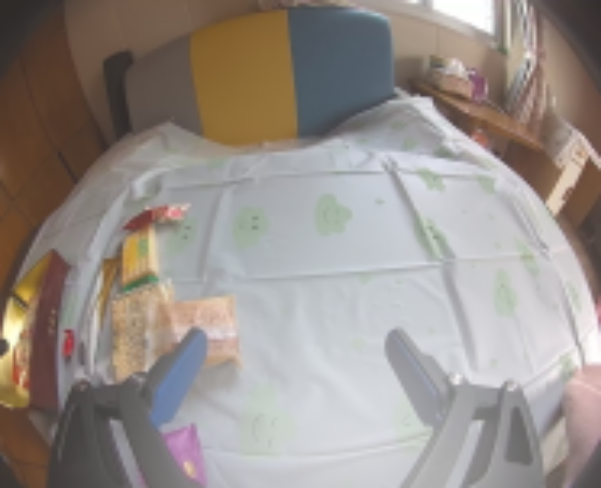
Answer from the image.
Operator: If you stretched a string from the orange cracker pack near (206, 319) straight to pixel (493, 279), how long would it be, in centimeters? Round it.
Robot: About 31 cm.
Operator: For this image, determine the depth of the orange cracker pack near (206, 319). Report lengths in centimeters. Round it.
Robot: The camera is 18 cm from the orange cracker pack near (206, 319).
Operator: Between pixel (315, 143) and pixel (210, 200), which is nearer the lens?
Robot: Pixel (210, 200) sits closer.
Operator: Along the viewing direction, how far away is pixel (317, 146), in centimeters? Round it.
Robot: About 60 cm from the camera.
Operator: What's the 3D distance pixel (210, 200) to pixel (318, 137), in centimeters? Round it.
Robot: Looks like 62 cm.
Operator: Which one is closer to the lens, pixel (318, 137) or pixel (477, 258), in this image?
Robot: Pixel (477, 258).
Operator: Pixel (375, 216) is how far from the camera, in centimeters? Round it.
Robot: Depth: 26 cm.
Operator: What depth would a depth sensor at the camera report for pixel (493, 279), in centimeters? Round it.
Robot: 20 cm.
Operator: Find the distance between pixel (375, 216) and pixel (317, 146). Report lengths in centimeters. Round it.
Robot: roughly 44 cm
